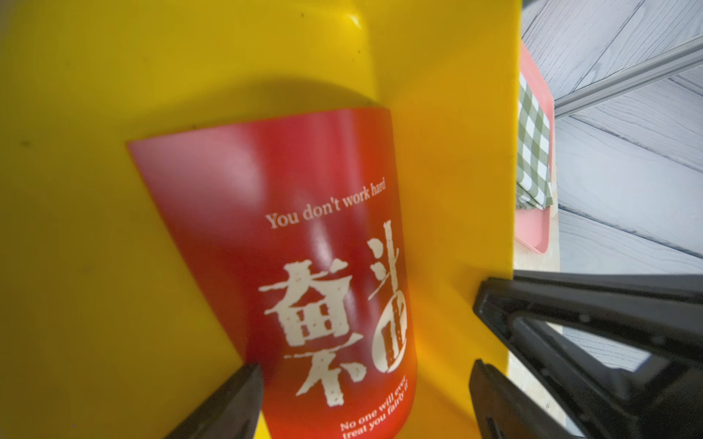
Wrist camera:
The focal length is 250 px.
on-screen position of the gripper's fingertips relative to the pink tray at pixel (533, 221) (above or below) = below
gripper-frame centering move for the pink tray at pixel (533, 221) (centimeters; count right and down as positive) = 28.4, 8.0
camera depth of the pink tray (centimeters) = 40.3
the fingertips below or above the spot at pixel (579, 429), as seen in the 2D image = above
